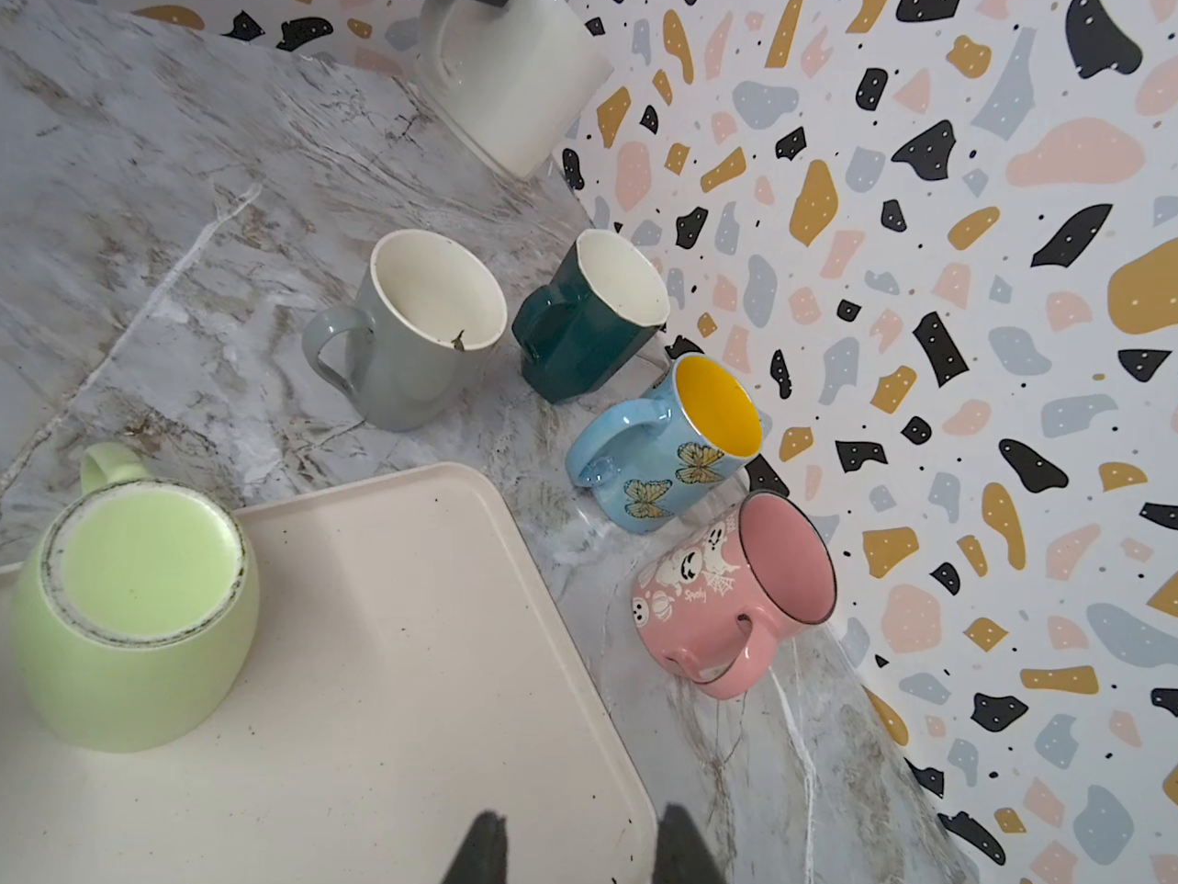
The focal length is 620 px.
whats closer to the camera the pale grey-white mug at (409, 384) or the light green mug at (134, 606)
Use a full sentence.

Between the pale grey-white mug at (409, 384) and the light green mug at (134, 606), the one closer to the camera is the light green mug.

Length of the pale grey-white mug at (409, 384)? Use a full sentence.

The longest visible dimension of the pale grey-white mug at (409, 384) is 11.2 centimetres.

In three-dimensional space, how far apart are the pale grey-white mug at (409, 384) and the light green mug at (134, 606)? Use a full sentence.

distance from the pale grey-white mug at (409, 384) to the light green mug at (134, 606) is roughly 19.1 centimetres

